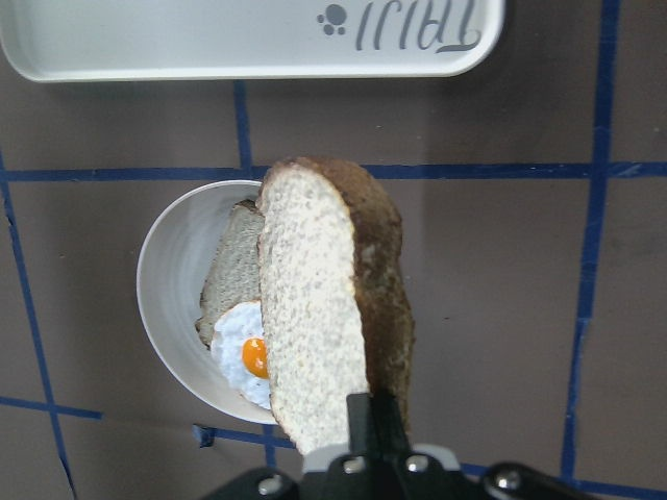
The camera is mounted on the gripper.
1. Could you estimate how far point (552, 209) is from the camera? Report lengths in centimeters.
32 cm
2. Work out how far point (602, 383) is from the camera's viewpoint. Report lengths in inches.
13 in
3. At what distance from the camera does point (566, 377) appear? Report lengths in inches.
14 in
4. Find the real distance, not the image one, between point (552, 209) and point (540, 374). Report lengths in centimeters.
12 cm
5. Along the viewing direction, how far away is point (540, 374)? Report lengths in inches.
14 in
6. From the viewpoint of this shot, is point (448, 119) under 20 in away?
yes
